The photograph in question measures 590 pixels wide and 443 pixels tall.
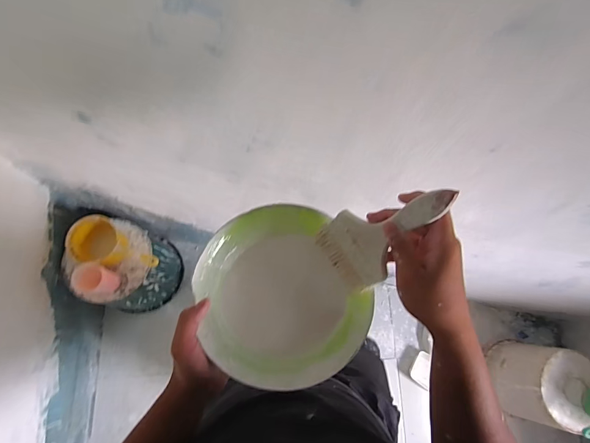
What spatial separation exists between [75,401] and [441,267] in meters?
1.502

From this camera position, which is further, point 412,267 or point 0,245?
point 0,245

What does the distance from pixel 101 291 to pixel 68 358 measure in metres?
0.332

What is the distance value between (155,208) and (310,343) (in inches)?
33.71

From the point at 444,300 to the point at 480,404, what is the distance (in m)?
0.116

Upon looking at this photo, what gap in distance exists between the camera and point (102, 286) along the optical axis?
1.164m

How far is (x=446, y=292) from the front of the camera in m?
0.340

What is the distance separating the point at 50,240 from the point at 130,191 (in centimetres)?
36.4

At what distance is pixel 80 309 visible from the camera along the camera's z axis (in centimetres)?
136.1

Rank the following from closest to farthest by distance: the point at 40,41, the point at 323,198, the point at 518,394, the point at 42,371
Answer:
the point at 40,41
the point at 323,198
the point at 42,371
the point at 518,394

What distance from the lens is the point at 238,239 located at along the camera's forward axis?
1.469ft

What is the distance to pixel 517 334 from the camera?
5.687ft

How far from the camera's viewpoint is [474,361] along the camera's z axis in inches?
13.48

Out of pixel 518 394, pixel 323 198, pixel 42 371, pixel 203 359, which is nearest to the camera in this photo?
pixel 203 359

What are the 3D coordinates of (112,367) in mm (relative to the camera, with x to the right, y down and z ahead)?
(-765, 618, 1544)

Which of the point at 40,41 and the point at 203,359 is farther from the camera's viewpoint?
the point at 40,41

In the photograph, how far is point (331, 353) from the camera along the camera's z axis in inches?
16.65

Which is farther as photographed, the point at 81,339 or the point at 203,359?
the point at 81,339

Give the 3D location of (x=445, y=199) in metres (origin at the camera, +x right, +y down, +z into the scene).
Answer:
(0.139, -0.020, 0.316)

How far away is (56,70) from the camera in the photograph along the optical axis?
22.83 inches

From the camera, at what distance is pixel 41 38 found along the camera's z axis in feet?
1.824

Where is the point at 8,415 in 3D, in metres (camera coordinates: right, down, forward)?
(-0.769, 0.523, 1.003)

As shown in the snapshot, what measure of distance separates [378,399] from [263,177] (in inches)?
19.13
